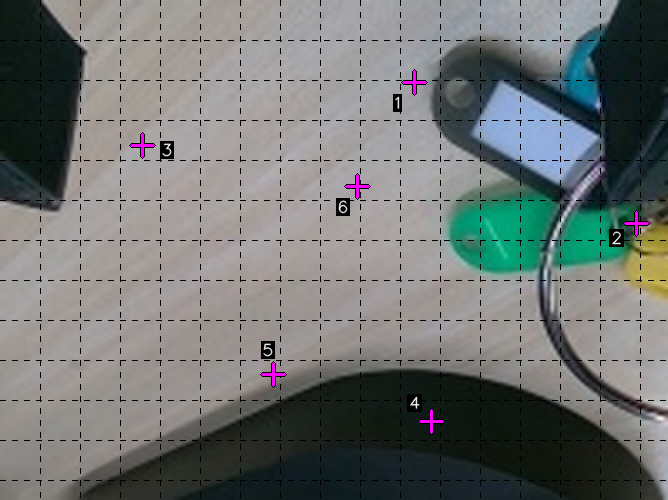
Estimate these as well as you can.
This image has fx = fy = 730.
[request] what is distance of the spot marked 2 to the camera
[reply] 0.153 metres
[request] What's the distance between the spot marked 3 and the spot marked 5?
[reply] 0.090 metres
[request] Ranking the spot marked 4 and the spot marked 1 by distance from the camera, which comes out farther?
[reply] The spot marked 4
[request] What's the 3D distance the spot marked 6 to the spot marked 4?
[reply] 0.073 metres
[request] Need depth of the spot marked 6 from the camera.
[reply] 0.187 metres
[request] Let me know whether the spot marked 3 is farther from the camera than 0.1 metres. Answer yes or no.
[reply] Yes
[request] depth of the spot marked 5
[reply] 0.249 metres
